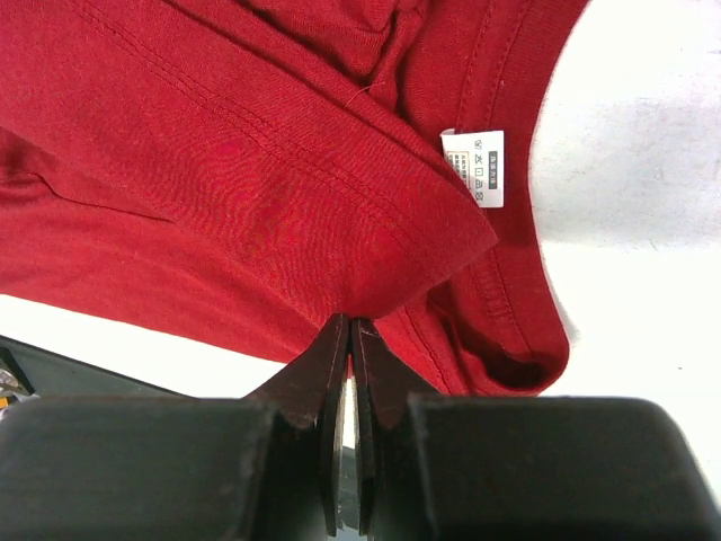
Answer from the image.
Estimate depth: the spot at x=497, y=89.
Answer: Approximately 134 mm
Let me check the distance from the red cloth at pixel x=358, y=265 to the spot at x=717, y=215.
Answer: Approximately 114 mm
What is the depth value of the spot at x=427, y=79?
Answer: Approximately 141 mm
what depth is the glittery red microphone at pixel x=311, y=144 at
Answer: Glittery red microphone not found
